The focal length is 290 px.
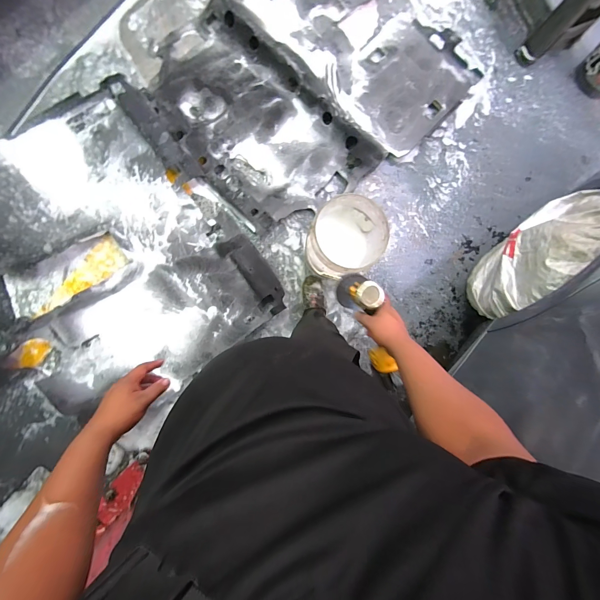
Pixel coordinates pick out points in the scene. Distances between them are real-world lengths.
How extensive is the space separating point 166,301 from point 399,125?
1.431 meters

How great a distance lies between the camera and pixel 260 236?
1.417 meters

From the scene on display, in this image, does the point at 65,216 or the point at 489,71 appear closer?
the point at 65,216

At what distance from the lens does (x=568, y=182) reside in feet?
5.200

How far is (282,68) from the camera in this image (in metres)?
1.398

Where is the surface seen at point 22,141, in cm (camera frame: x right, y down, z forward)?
(-117.6, -67.4, 125.0)

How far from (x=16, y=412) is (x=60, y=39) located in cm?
167.0

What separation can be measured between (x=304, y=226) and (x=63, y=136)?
1106 millimetres

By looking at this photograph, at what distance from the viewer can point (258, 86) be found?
1413 millimetres

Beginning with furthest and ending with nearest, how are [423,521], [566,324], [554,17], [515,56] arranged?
[515,56], [554,17], [566,324], [423,521]

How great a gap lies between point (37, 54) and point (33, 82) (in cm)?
13.4

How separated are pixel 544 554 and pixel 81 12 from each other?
223.9 centimetres

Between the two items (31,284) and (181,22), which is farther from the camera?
(181,22)

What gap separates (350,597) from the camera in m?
0.147

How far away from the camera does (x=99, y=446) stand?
1.422ft

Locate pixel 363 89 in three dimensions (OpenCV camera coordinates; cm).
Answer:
(32.0, -105.4, 147.6)

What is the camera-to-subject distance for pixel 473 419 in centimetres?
40.5

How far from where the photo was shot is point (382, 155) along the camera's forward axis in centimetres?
145.5

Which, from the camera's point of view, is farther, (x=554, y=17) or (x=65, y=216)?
(x=554, y=17)

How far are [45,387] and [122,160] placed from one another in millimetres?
1011

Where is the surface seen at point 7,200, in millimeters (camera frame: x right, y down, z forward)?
(-1213, -412, 1220)

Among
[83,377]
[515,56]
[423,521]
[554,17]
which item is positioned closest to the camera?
[423,521]

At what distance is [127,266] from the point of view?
1.295m
